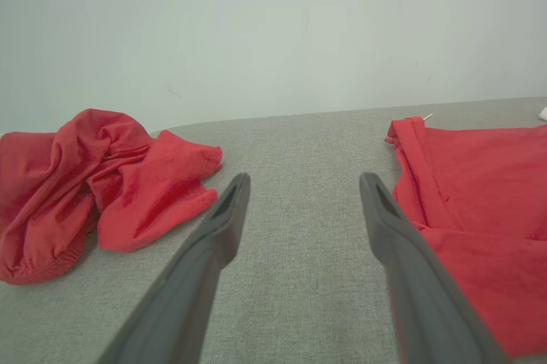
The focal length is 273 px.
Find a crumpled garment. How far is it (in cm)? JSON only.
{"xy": [82, 189], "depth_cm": 24.4}
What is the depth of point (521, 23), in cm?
54.8
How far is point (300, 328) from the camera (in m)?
0.178
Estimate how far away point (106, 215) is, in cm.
24.0
